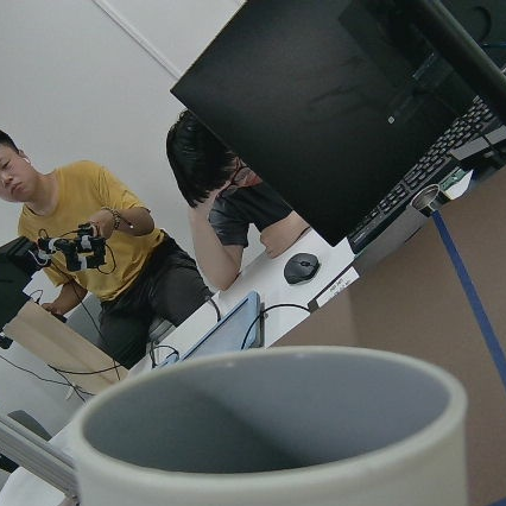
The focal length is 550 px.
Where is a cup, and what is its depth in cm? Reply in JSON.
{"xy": [296, 457], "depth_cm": 15.5}
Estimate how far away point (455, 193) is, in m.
0.870
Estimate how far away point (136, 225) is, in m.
2.005
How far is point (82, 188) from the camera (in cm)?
206.8
